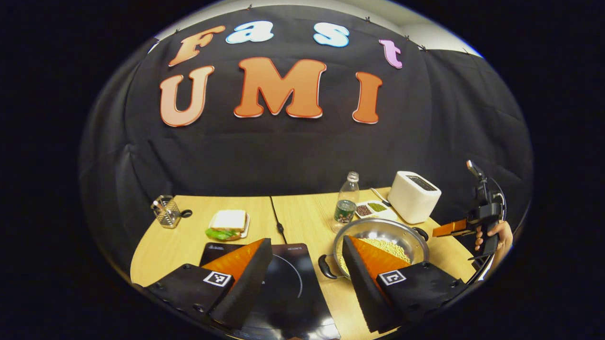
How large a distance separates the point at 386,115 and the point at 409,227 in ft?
1.773

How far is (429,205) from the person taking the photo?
395 mm

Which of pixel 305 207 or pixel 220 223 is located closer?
pixel 220 223

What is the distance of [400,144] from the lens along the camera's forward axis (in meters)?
0.654

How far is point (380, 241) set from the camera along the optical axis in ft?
1.234

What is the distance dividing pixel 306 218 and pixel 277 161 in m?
0.303

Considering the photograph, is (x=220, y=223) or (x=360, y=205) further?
(x=360, y=205)

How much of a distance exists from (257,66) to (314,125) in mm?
360

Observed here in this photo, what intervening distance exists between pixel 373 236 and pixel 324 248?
159 mm

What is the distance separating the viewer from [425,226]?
420mm

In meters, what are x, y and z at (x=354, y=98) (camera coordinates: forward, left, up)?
(0.535, -0.211, 0.334)

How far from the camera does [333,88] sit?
51.1 centimetres

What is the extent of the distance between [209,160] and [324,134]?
53.2cm

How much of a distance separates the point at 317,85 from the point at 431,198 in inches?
24.75

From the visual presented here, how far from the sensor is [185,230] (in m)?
0.377

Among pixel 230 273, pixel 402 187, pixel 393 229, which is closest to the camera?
pixel 230 273

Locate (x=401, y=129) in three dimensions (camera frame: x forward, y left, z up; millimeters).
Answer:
(617, -493, 229)

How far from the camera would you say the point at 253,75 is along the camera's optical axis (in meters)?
0.447

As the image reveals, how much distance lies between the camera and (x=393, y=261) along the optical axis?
0.264 feet

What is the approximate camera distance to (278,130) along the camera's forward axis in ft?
1.927

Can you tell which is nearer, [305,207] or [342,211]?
[342,211]

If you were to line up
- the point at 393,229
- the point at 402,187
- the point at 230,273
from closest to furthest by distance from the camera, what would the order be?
the point at 230,273 < the point at 393,229 < the point at 402,187

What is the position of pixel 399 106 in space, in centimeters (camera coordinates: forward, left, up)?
(55.5, -46.0, 34.3)
